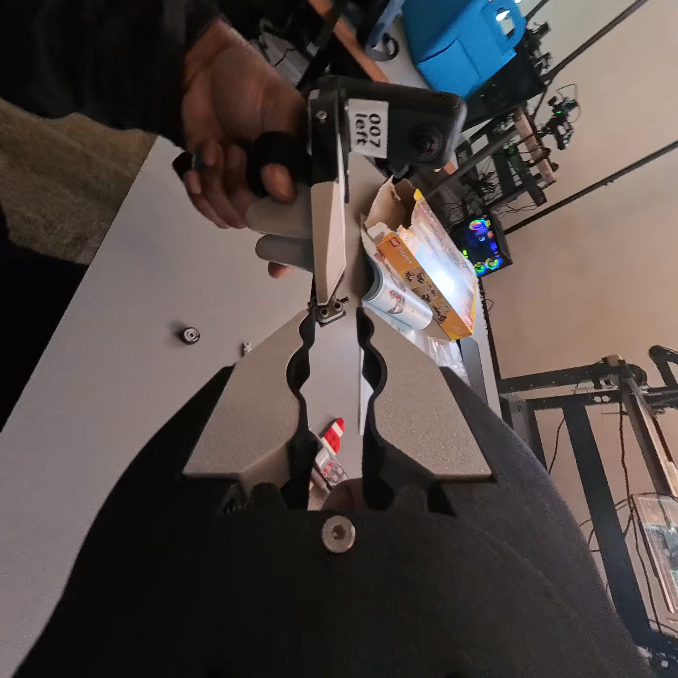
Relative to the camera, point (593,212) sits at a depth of 98.5 in.
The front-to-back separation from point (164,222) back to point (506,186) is 94.5 in.
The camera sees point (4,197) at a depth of 30.2 in.
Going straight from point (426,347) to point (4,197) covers 45.7 in.
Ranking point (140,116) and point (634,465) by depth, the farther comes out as point (634,465).
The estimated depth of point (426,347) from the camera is 20.3 in.
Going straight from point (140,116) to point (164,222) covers 3.9 in.
